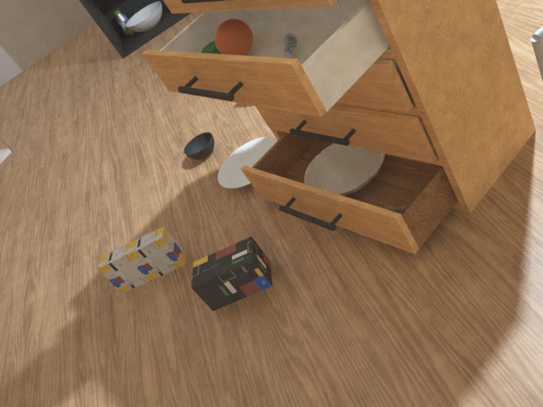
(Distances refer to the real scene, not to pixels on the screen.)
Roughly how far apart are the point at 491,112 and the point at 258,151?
0.627 metres

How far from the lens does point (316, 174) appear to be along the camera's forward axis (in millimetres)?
1225

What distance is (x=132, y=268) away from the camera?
1288 millimetres

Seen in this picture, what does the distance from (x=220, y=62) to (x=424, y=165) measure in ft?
1.462

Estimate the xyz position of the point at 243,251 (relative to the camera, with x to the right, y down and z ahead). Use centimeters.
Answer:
(-5.1, 8.7, 109.9)

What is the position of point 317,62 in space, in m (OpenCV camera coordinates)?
(0.059, -0.179, 0.768)

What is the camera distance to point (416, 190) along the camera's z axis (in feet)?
3.524

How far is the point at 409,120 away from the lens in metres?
0.903

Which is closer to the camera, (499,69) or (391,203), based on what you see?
(499,69)

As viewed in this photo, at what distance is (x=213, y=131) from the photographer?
1.674 metres

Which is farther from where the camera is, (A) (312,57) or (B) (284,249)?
(B) (284,249)

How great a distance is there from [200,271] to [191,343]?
5.18 inches

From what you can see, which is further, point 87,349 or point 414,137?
point 87,349

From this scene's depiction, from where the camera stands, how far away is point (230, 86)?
3.001 feet

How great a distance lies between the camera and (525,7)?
4.429 ft

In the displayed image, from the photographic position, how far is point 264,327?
1044 mm

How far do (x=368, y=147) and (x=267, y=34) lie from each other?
27.0 cm
